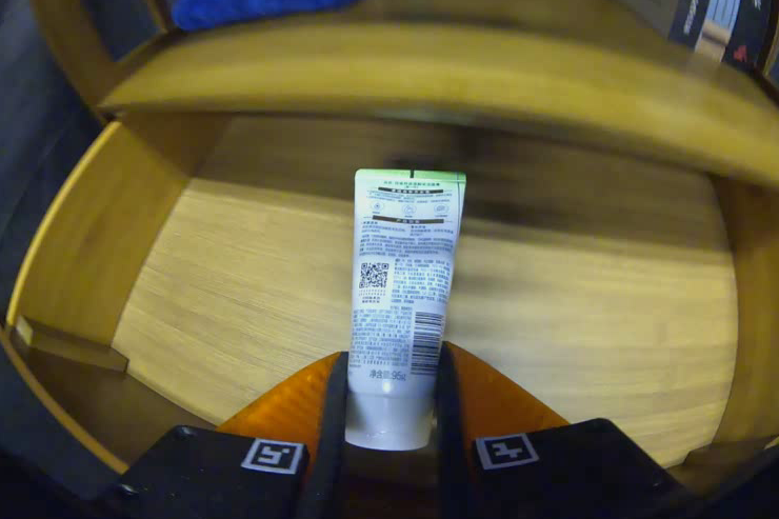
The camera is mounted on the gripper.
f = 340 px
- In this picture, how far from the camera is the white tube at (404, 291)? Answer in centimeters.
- The white tube at (404, 291) sits about 12.8 centimeters away.
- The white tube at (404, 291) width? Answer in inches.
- It measures about 1.4 inches.
